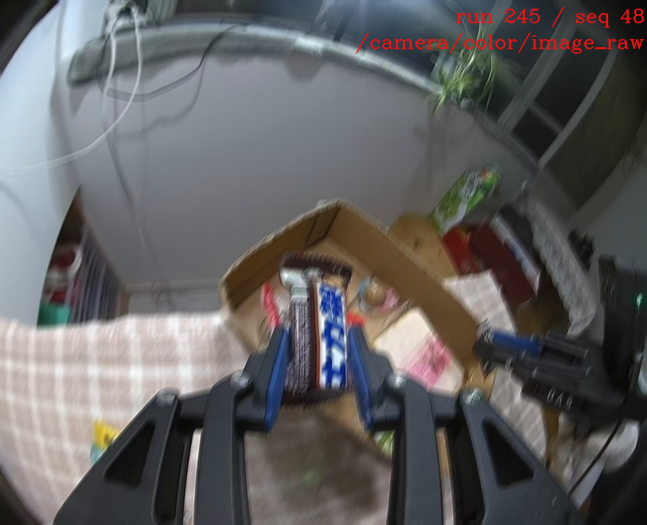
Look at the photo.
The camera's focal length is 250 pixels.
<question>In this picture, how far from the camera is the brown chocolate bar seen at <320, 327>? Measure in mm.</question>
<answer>116 mm</answer>
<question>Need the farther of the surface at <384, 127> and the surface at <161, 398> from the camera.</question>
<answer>the surface at <384, 127></answer>
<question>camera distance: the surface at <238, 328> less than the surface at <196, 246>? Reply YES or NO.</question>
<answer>YES</answer>
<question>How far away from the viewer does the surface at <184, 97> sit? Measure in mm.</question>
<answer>323 mm</answer>
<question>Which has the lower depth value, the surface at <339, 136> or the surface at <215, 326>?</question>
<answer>the surface at <215, 326></answer>
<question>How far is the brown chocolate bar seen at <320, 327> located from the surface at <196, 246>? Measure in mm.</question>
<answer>688 mm</answer>
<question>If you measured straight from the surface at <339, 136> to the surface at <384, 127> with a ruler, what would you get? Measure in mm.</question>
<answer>113 mm</answer>
